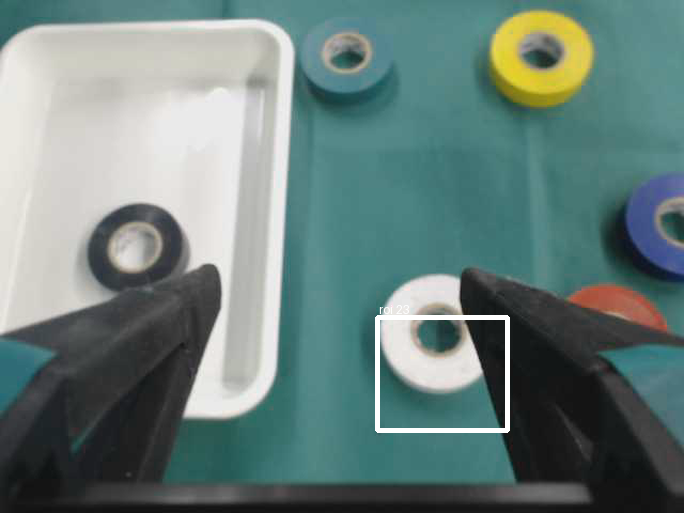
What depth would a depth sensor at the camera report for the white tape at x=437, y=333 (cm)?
46.3cm
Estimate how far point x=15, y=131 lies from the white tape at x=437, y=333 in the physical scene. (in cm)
34.8cm
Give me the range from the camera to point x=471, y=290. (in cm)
15.6cm
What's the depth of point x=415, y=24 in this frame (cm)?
55.1cm
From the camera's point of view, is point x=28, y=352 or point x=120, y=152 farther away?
Point x=120, y=152
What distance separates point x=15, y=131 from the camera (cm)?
51.0cm
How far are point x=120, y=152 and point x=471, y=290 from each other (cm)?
42.6cm
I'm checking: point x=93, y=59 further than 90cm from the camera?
No
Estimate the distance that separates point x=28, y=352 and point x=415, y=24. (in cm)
50.6cm
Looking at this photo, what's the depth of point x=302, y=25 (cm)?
55.5cm
